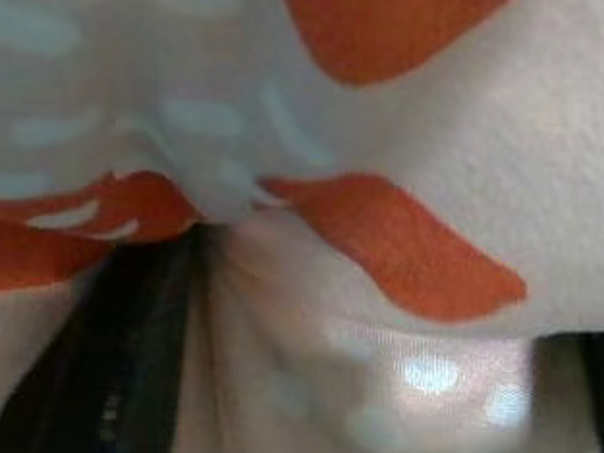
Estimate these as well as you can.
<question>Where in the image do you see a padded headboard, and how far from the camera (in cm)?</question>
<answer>I don't see any padded headboard in this image.</answer>
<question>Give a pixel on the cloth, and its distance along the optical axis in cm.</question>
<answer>(321,78), 5.6 centimeters</answer>
